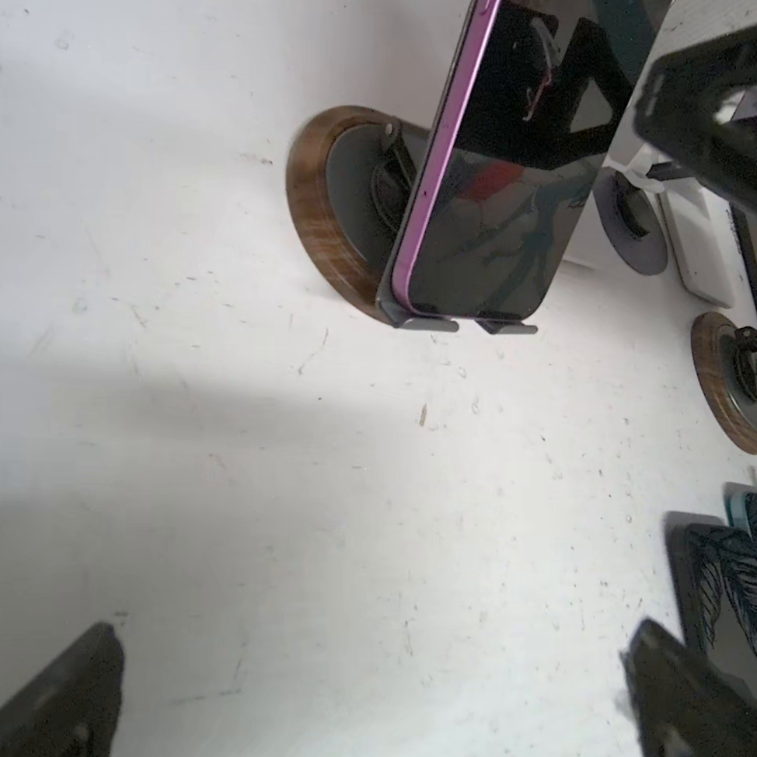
approach-axis distance from the fingertips to the purple case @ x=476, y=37 (millimetres) ... 93
approach-axis distance from the fingertips to the phone stand @ x=356, y=151 (millimetres) ... 152
the purple case vertical displacement from end effector boresight, wrist camera (millimetres) ... up 94
Image-frame vertical shift to point the jaws at the phone stand @ x=356, y=151 ... up
the purple case left/right of gripper ... right
the phone stand @ x=356, y=151 L-R distance from jaws (millimetres) ... left 6
